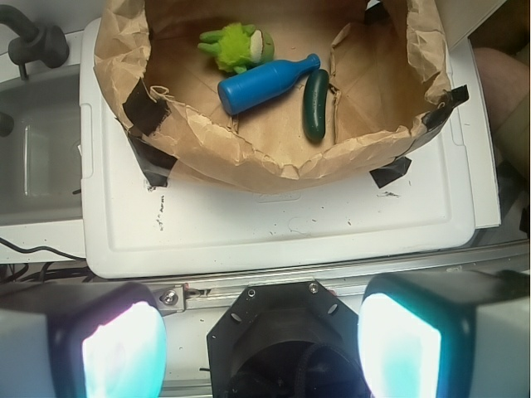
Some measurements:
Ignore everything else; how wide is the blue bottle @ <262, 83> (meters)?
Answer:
approximately 0.031 m
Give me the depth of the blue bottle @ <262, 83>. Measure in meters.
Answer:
approximately 0.255 m
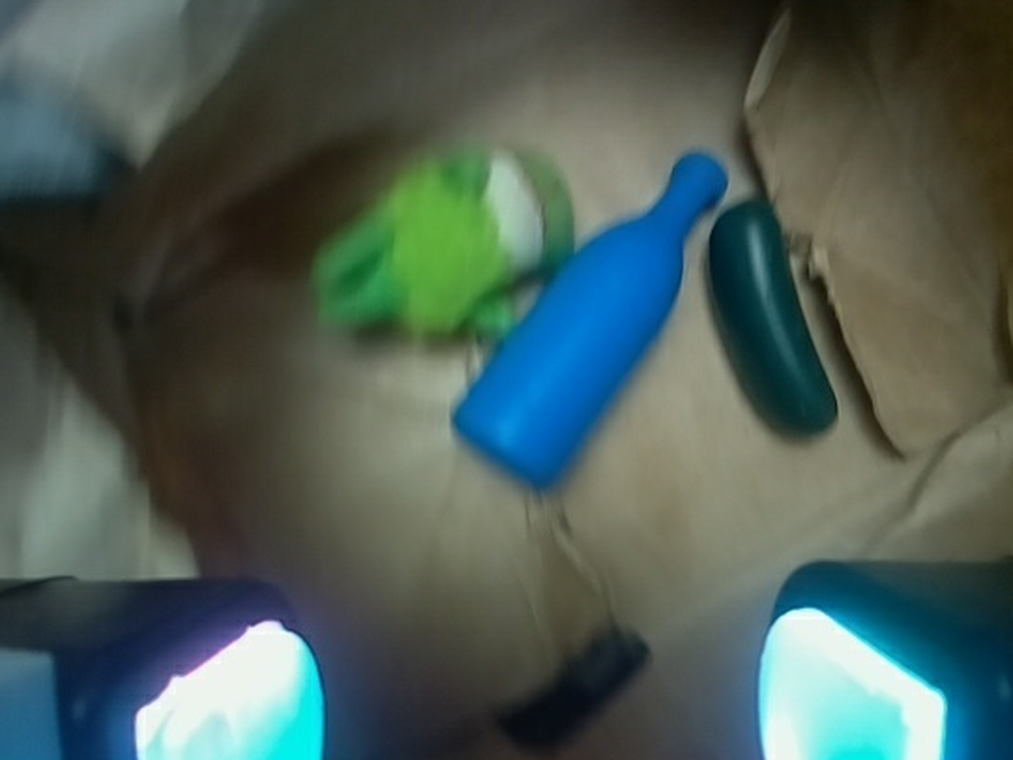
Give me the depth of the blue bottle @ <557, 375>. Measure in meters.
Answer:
approximately 0.156 m
